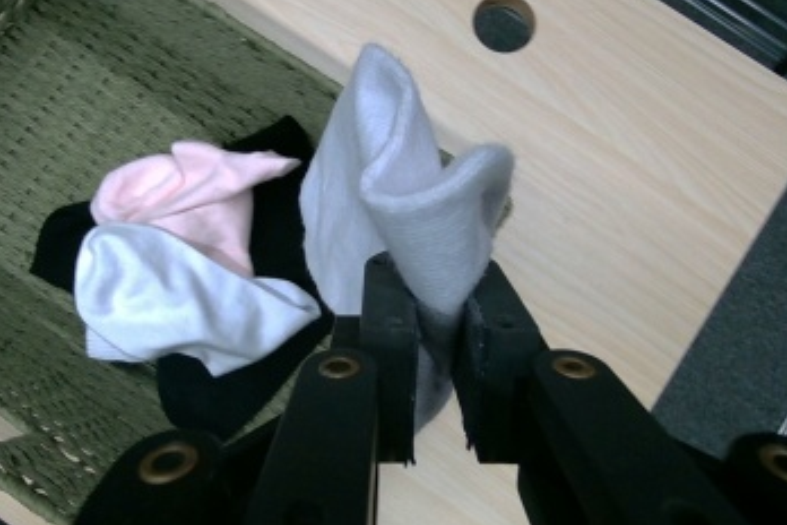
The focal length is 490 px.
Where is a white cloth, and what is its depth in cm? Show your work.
Location: (163, 304)
Endpoints: (76, 286), (316, 318)
Apparent span = √((316 - 76)² + (318 - 286)²) = 242 px
Physical span ≈ 14.9 cm
Distance = focal length · physical span / apparent span = 490 · 14.9 / 242 = 30.2 cm
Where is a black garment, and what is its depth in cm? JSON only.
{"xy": [213, 403], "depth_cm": 34.3}
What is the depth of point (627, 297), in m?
0.364
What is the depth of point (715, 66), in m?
0.379
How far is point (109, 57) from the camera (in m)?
0.370
